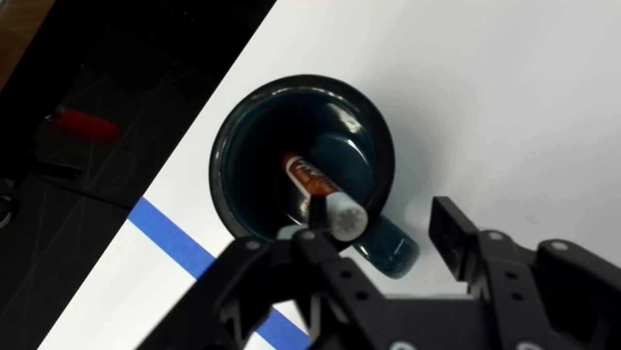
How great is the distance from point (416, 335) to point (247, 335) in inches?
2.21

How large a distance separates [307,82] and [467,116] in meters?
0.138

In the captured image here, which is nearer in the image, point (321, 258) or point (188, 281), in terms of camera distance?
point (321, 258)

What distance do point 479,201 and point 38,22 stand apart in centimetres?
40.0

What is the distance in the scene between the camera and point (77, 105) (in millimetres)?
1354

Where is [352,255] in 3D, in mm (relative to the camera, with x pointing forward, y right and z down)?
(268, 30, 59)

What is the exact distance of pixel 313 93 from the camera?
0.645ft

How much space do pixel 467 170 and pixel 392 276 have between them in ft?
0.380

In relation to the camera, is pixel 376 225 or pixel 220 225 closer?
pixel 376 225

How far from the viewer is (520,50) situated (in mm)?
266

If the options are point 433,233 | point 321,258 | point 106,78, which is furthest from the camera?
point 106,78

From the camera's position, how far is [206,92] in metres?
1.249

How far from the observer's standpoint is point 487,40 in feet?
0.891

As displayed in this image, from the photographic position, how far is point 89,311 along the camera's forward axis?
0.308 meters

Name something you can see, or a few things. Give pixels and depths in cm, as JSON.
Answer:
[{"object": "handle", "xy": [391, 250], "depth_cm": 18.7}]

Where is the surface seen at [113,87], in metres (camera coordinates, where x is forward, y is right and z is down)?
(1.331, -0.745, -0.333)

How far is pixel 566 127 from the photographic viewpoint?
25.2cm

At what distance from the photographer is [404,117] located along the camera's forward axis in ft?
0.906
